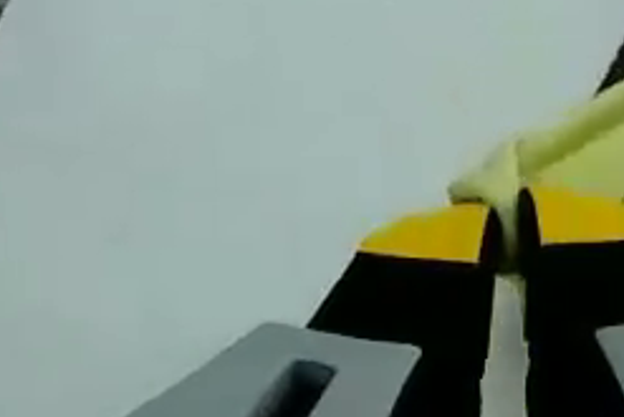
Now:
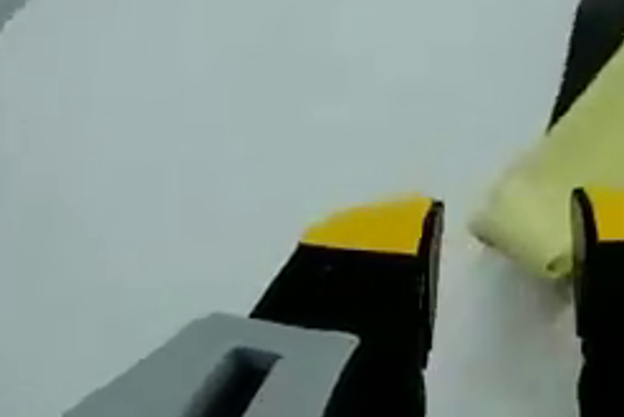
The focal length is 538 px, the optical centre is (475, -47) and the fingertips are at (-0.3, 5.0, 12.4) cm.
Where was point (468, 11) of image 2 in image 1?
out of view
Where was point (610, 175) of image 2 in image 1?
[587, 185]
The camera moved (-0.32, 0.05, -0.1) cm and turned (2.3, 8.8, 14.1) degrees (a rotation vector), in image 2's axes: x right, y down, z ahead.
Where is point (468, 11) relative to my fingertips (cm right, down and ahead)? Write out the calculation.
Match in image 1: out of view, so can't triangulate
Depth ≈ 22.9 cm
Right of the camera = (x - centre x) × depth / focal length = (468 - 475) × 22.9 / 538 = -0.3 cm
Down from the camera = (y - centre y) × depth / focal length = (11 - (-47)) × 22.9 / 538 = 2.5 cm
From the fingertips = (right, down, depth) - fingertips = (-0.3, 2.5, 22.9) - (-0.3, 5.0, 12.4) = (0.0, -2.5, 10.5) cm
Between the fingers? no
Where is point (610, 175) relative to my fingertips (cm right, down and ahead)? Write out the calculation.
Match in image 1: (587, 185)
Lens distortion: too large to triangulate
Depth ≈ 13.3 cm
Right of the camera ≈ 3.6 cm
Down from the camera ≈ 6.0 cm
From the fingertips = (right, down, depth) - fingertips = (3.6, 6.0, 13.3) - (-0.3, 5.0, 12.4) = (3.9, 1.0, 0.9) cm
Between the fingers? maybe
